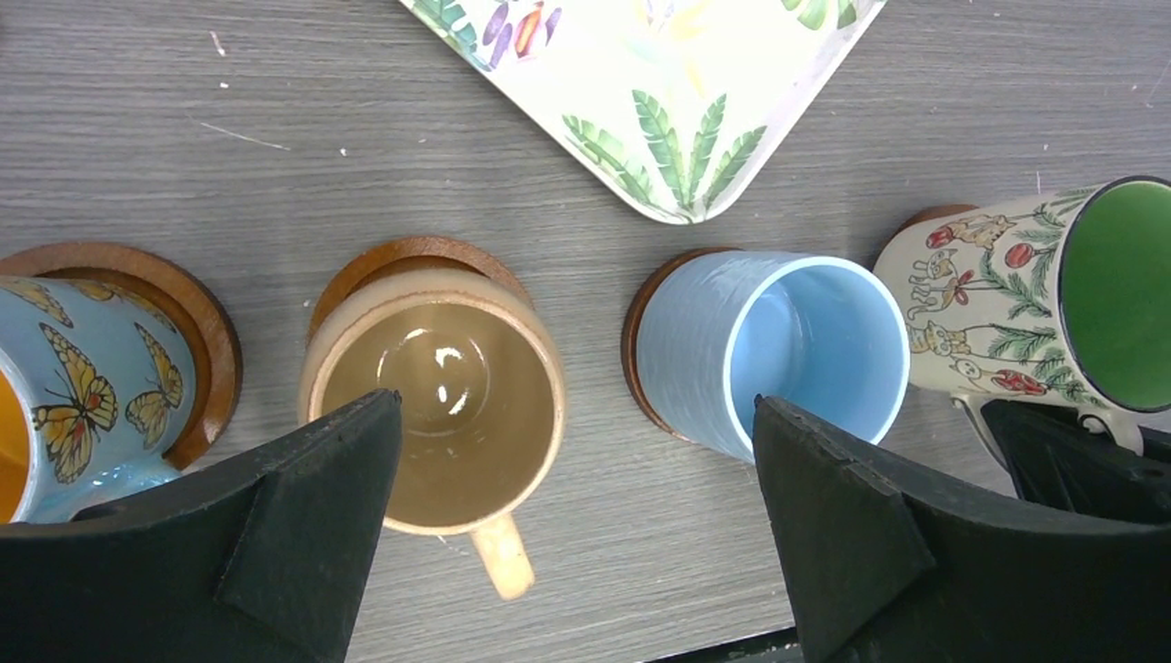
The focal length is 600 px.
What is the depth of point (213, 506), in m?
0.08
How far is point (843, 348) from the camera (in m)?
0.29
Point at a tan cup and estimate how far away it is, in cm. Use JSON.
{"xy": [428, 330], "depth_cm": 28.1}
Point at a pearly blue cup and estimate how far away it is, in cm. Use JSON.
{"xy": [767, 323], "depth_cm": 32.8}
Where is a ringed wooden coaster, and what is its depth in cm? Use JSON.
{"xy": [100, 261], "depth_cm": 24.6}
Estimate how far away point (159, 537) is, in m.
0.07
